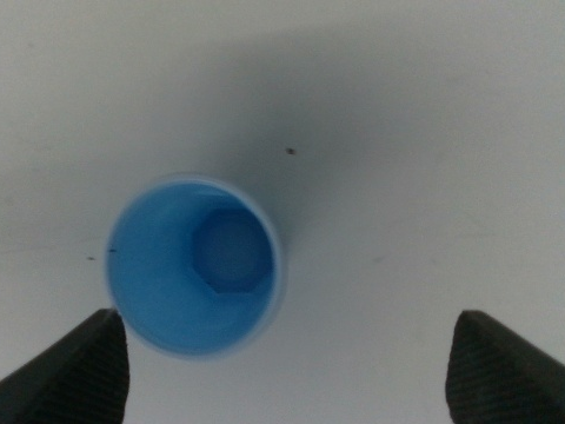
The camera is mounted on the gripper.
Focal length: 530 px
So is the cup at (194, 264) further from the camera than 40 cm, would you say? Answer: No
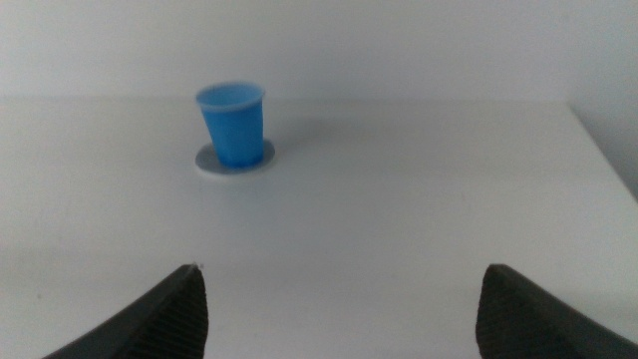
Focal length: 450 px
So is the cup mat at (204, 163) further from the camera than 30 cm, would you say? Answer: Yes
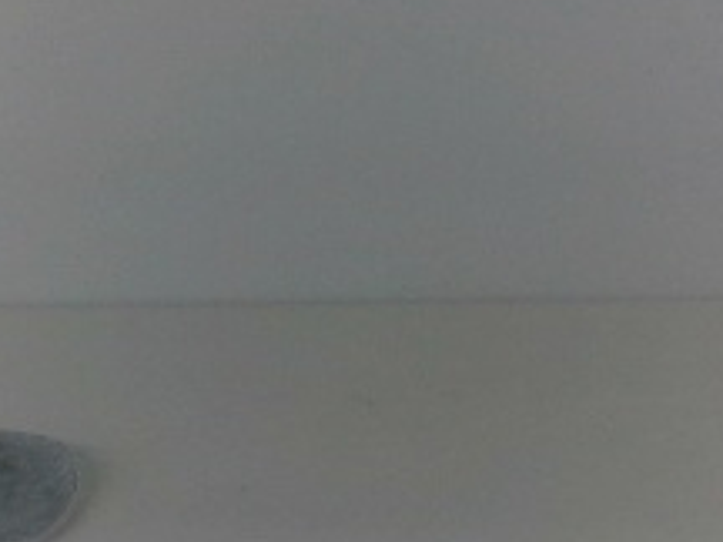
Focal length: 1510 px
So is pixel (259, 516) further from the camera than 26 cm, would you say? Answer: Yes
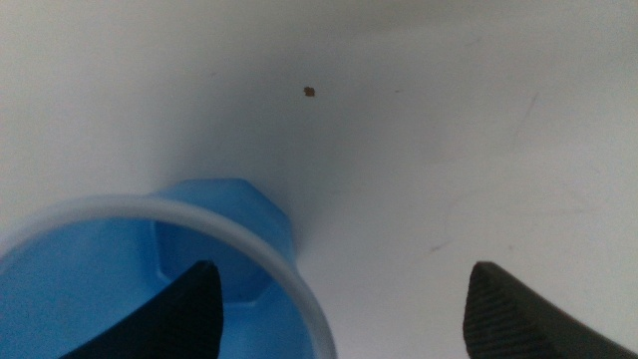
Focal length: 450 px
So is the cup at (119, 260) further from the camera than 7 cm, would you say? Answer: Yes
